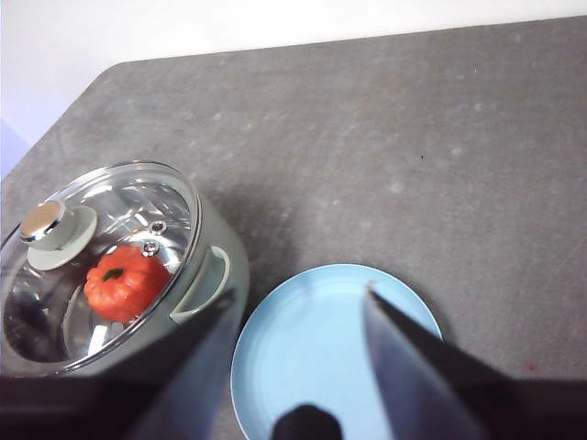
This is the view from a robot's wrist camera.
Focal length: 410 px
<question>Determine whether the lid at <129, 215> is positioned to the right of the gripper in the frame.</question>
<answer>no</answer>
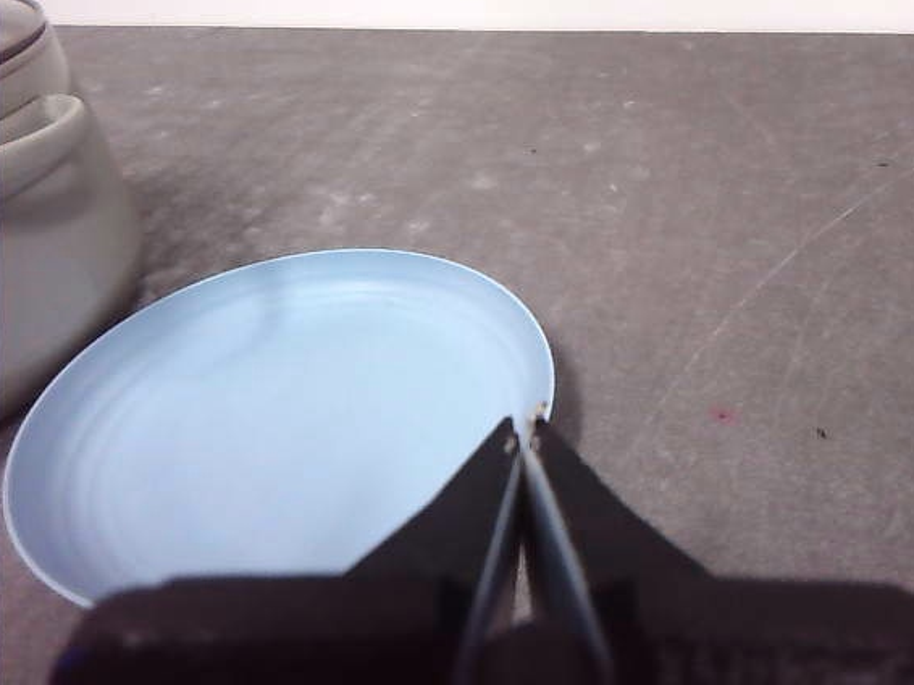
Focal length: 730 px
<question>Determine whether the lid at <20, 15> is positioned to the right of the gripper in the frame.</question>
<answer>no</answer>
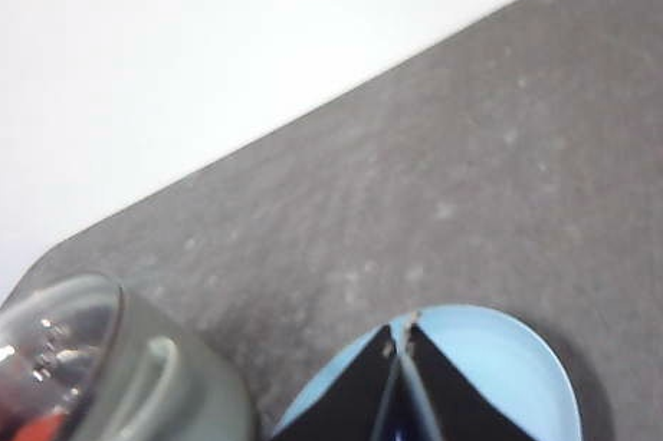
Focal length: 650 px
<question>Determine whether the lid at <3, 397> is positioned to the right of the gripper in the frame.</question>
<answer>no</answer>
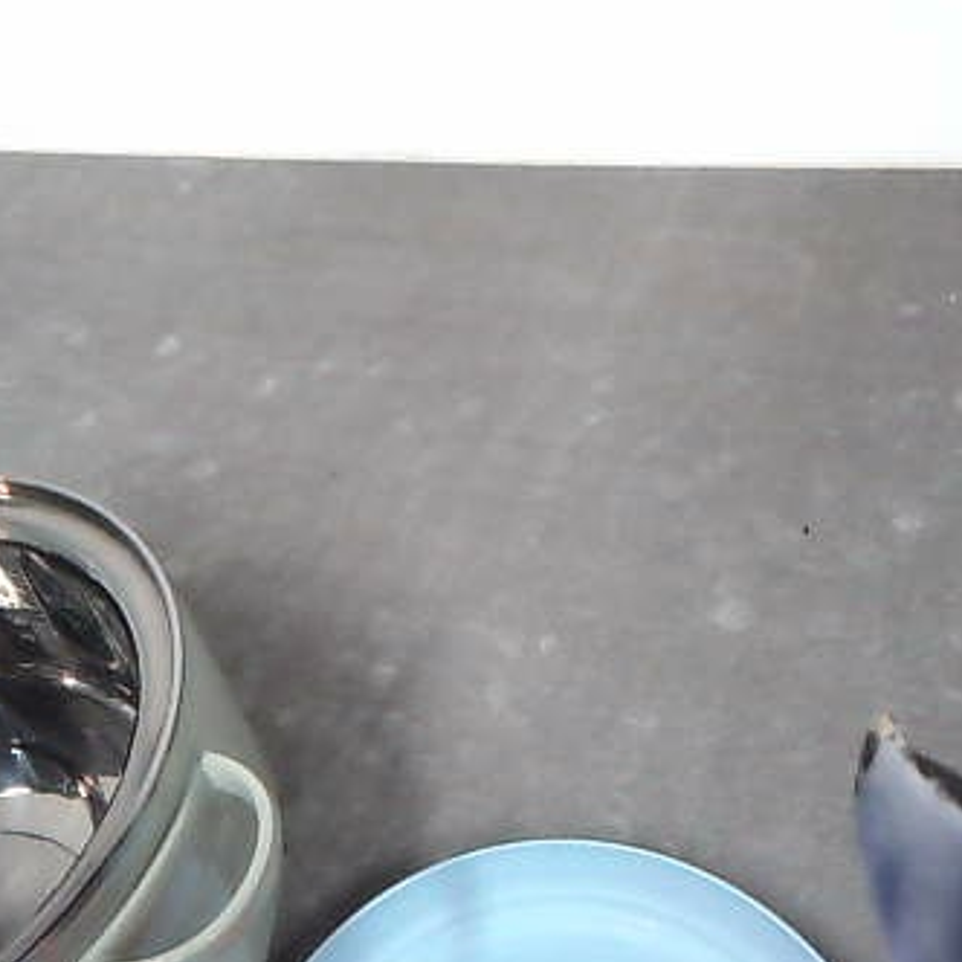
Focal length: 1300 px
<question>Determine whether the blue plate at <604, 951> is positioned to the right of the gripper in the frame.</question>
<answer>yes</answer>
